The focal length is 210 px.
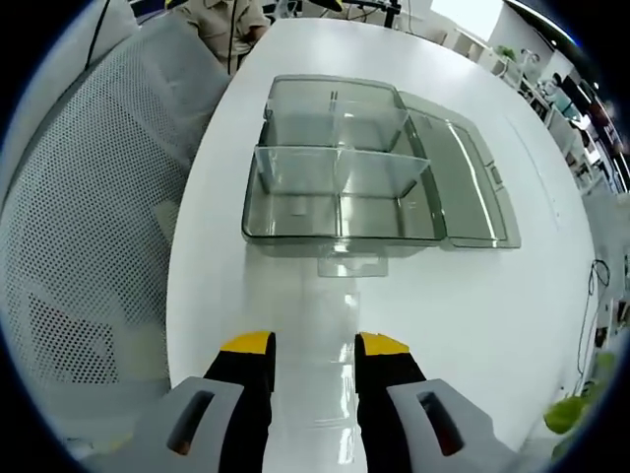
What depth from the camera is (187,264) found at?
139 millimetres

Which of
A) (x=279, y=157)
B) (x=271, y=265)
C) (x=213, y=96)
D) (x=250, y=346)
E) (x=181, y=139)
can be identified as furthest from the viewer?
(x=213, y=96)

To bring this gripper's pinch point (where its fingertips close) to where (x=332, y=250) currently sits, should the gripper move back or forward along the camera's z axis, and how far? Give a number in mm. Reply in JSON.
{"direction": "back", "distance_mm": 23}

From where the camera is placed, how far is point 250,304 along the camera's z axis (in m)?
0.133

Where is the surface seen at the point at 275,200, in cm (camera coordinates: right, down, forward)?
(-3.1, -3.1, 15.6)

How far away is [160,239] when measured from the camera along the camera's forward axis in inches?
5.77

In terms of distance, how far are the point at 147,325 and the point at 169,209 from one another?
10.8 centimetres

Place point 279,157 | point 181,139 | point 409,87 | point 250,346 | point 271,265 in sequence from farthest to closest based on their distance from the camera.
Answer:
point 409,87, point 181,139, point 271,265, point 279,157, point 250,346

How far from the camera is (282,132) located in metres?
0.160

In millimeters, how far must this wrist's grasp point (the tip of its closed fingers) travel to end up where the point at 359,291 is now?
40

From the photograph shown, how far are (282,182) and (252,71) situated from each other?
24.1 cm

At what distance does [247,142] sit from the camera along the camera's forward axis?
0.177 metres

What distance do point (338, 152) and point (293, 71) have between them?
22.7 cm

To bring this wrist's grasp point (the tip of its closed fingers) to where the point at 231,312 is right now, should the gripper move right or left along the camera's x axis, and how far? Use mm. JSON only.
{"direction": "left", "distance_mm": 62}

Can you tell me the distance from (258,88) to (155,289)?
0.257 metres

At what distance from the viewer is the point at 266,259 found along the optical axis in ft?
0.471

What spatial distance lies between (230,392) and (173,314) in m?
0.113

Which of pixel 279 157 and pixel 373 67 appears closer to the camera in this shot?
pixel 279 157

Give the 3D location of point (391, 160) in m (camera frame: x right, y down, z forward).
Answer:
(0.047, -0.050, 0.116)

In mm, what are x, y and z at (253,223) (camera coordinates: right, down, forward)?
(-35, -10, 113)

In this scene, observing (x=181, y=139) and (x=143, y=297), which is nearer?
(x=143, y=297)

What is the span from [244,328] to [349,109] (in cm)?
17.6

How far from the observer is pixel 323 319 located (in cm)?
13.3

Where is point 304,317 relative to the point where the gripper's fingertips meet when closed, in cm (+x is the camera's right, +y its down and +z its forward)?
(-1.1, -1.0, 0.7)

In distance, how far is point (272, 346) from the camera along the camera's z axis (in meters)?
0.092

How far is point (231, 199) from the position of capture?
6.18 inches

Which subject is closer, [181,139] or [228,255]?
[228,255]
